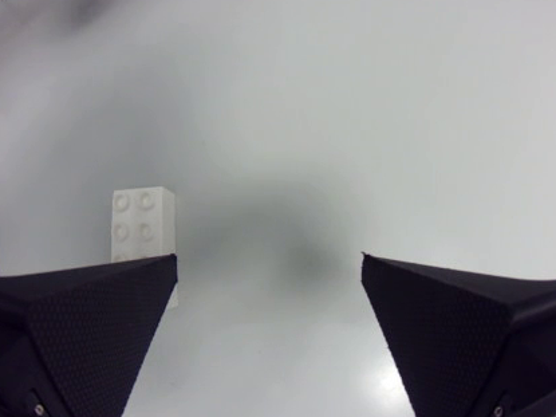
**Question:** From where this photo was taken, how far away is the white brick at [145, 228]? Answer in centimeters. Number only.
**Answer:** 14.6

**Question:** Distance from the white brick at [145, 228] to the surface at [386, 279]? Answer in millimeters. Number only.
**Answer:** 116

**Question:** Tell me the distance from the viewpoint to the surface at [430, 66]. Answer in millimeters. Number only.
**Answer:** 173

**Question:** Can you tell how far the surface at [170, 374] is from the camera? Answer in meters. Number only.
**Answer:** 0.150

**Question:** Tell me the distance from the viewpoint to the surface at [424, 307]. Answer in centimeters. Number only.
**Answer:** 7.2

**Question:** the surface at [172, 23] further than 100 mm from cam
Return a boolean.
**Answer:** True

